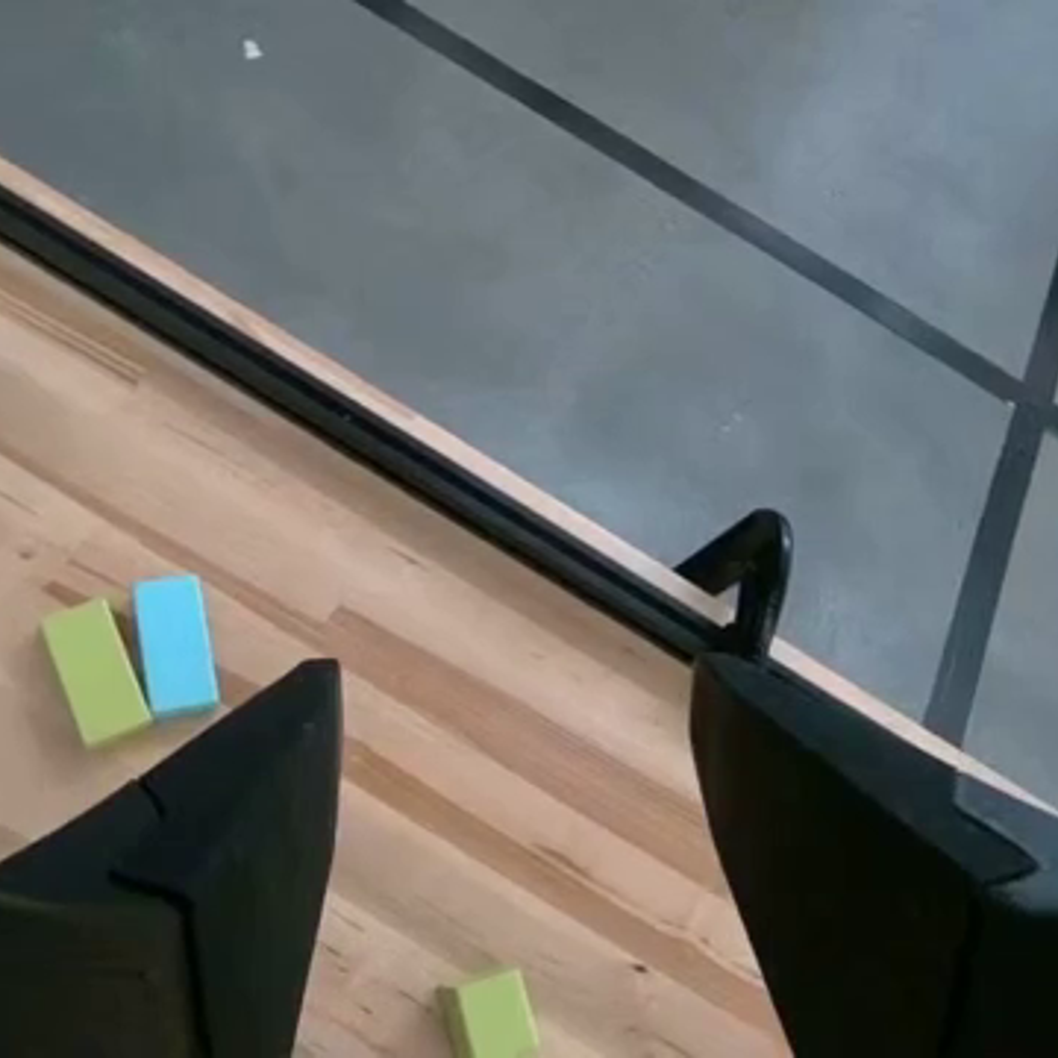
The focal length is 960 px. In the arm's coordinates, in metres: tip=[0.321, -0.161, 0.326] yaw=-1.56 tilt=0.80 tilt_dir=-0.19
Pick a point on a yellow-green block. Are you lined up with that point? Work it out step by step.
Yellow-green block: pixel (83, 642)
Where the gripper would land, going straight down: (311, 885)
Error right in the picture ≈ -0.106 m
Error up in the picture ≈ 0.098 m
Picture right, in the arm's axes = (cos(yaw), sin(yaw)) = (cos(-1.56), sin(-1.56)) = (0.011, -1.000)
Picture up, in the arm's axes = (-sin(yaw), cos(yaw)) = (1.000, 0.011)
Move = error right · picture right + error up · picture up = -0.106 · (0.011, -1.000) + 0.098 · (1.000, 0.011) = (0.097, 0.107) m
New position = tip + move = (0.321, -0.161) + (0.097, 0.107) = (0.418, -0.054) m
Distance to move = √(0.097² + 0.107²) = 0.144 m
Lined up (within 0.02 m)? 0.144 ≥ 0.02, so no
